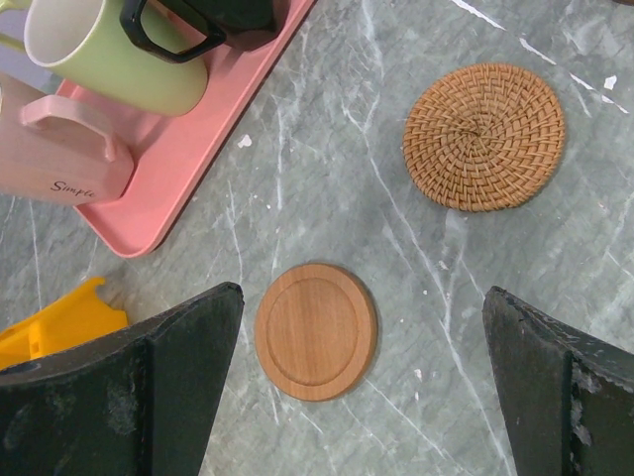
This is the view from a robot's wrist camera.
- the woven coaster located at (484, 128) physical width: 98 millimetres
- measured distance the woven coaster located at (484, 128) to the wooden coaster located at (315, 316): 162 millimetres
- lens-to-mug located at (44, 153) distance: 300 millimetres
